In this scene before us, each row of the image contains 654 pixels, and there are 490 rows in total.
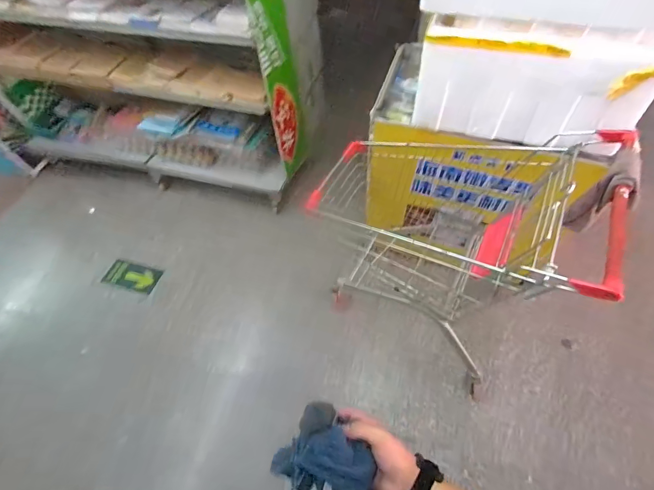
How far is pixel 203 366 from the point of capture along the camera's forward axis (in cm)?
166.1

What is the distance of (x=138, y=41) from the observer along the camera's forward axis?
5.116ft

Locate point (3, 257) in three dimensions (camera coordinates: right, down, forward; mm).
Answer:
(-1836, 65, 2137)

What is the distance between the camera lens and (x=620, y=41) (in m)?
0.790

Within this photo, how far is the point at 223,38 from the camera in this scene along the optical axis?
4.416 feet

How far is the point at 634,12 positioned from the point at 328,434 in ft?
3.433

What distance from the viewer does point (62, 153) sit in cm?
231.2

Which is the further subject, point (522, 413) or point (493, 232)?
point (522, 413)

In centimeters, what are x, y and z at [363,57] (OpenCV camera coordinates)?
(21.6, -109.1, 203.0)

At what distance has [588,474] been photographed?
125.8 centimetres

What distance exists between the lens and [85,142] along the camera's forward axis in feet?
7.313

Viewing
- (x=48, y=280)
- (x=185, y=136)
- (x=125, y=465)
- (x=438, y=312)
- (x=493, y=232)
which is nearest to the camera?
(x=493, y=232)

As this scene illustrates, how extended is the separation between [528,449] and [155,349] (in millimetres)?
1583

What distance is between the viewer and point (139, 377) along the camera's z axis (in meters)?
1.641

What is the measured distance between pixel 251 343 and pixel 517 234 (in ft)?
3.976

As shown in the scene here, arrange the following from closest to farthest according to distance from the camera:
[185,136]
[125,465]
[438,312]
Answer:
[438,312]
[125,465]
[185,136]

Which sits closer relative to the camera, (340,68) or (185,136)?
(185,136)

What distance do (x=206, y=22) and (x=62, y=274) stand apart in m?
1.649

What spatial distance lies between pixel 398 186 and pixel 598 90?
2.320 feet

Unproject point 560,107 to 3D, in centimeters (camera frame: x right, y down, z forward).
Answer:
(63.5, -37.4, 93.3)

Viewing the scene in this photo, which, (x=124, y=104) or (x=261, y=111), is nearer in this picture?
(x=261, y=111)

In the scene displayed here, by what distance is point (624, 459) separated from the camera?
1247mm

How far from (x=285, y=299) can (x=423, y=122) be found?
38.32 inches
